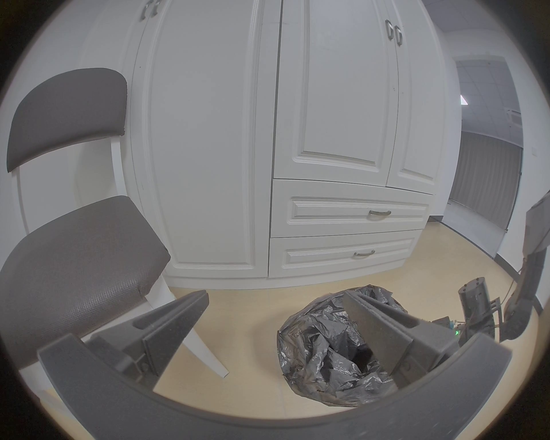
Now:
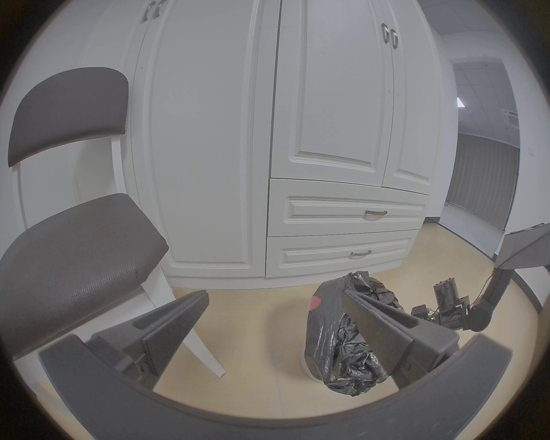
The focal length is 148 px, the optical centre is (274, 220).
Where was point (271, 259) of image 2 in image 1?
[274, 260]
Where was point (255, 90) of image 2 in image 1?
[257, 88]
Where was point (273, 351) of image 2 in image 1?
[275, 352]
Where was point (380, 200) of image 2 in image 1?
[384, 200]
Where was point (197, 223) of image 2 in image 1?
[199, 224]
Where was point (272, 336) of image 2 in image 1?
[275, 336]
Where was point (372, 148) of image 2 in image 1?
[377, 148]
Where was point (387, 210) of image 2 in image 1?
[391, 211]
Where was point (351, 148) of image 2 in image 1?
[355, 147]
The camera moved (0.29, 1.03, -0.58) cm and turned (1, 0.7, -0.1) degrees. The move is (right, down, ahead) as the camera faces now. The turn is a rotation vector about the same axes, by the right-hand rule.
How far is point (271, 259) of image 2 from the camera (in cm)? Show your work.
In image 1: (274, 260)
Lens distortion: small
Without the rotation = (274, 260) rotated by (-1, -0.7, 0.1) degrees = (272, 263)
Parallax in y = 263 - 259 = 4 px, too small to triangulate
Depth ≈ 51.0 cm
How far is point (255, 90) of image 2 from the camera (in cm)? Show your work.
In image 1: (257, 88)
Lens distortion: too large to triangulate
Depth ≈ 29.0 cm
